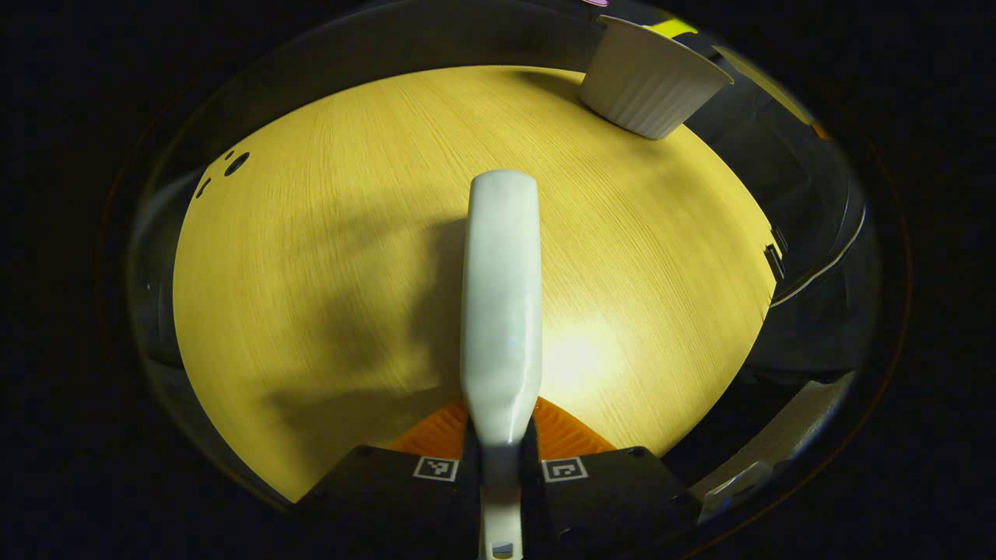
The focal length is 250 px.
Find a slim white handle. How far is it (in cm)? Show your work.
Position in the image: (503, 292)
Opposite edges: (461, 364), (541, 364)
Size in the image = 541 - 461 = 80 px
Actual size: about 3.3 cm
Depth = focal length * actual size / size in the image = 250 * 3.3 / 80 = 10.3 cm
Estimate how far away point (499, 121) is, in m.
0.208
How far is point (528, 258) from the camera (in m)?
0.107
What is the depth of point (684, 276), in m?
0.191
